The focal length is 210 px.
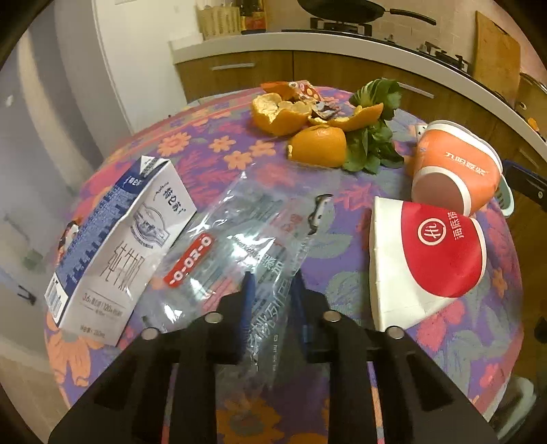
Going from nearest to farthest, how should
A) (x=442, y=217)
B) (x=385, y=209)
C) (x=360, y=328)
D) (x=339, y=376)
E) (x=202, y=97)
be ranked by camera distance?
(x=339, y=376) < (x=360, y=328) < (x=442, y=217) < (x=385, y=209) < (x=202, y=97)

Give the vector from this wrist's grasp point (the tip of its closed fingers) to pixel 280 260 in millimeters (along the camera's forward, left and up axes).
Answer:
(6, -5, 13)

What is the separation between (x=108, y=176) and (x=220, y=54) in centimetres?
47.9

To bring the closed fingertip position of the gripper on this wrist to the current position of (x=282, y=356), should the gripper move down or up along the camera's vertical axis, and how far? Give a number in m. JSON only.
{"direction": "down", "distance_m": 0.038}

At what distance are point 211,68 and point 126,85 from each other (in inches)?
10.24

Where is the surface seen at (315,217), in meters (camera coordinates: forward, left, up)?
(0.153, -0.031, 0.006)

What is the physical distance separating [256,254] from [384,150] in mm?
155

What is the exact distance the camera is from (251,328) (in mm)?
112

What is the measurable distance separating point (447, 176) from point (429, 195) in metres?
0.023

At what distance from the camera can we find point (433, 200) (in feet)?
0.395

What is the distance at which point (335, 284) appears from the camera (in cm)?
12.4

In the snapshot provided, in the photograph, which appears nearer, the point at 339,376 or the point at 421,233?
the point at 339,376

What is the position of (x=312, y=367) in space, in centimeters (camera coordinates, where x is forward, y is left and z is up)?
(9.7, -2.2, -7.9)

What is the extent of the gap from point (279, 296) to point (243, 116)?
0.240 m

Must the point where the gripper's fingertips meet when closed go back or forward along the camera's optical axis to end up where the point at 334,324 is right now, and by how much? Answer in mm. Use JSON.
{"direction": "back", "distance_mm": 58}

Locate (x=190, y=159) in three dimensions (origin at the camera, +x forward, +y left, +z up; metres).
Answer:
(0.210, 0.091, 0.073)

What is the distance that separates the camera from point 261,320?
0.115 m

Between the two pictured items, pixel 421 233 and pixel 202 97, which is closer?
pixel 421 233

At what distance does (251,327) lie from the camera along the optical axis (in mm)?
112

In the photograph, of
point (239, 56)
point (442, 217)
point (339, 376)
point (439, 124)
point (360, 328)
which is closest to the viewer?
point (339, 376)

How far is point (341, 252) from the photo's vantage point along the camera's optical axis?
13.6 centimetres

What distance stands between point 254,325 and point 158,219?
0.094m

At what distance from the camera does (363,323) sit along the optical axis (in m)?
0.107

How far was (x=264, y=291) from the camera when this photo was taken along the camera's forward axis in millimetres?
125

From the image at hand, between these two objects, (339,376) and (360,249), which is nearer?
(339,376)

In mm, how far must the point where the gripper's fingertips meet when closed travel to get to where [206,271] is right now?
46

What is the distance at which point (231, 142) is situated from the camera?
8.68 inches
